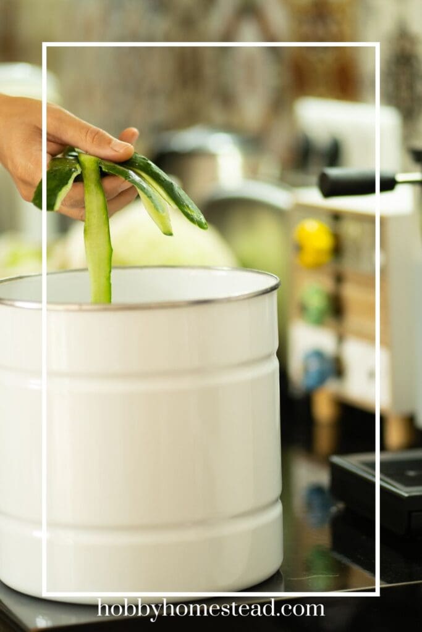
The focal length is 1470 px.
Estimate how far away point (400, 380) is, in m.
1.25
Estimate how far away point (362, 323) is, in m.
1.28
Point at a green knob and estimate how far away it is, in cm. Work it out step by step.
Pixel: (315, 304)
Edges: (314, 283), (317, 324)
Size in the image = √((317 − 314)² + (324 − 283)²) = 41 px
Actual size ≈ 3.7 cm
Distance = focal length × actual size ÷ size in the image = 1470 × 3.7 ÷ 41 = 132.7 cm
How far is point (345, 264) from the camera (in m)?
1.30
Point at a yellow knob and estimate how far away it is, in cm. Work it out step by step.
Pixel: (314, 242)
Edges: (310, 218), (317, 266)
Size in the image = √((317 − 310)² + (266 − 218)²) = 49 px
Actual size ≈ 4.3 cm
Distance = focal length × actual size ÷ size in the image = 1470 × 4.3 ÷ 49 = 129.0 cm
